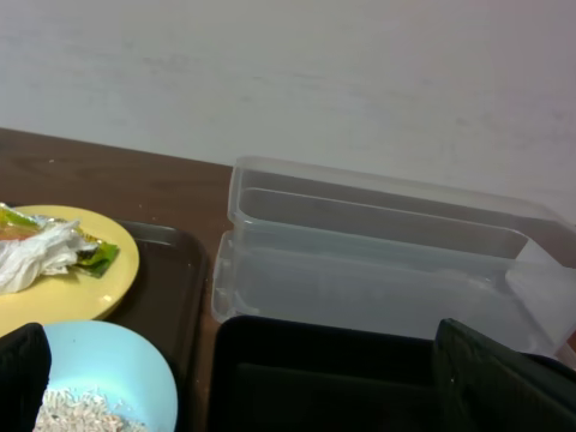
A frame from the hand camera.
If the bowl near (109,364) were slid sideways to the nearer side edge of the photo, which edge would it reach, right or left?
left

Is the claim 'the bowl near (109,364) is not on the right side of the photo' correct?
yes

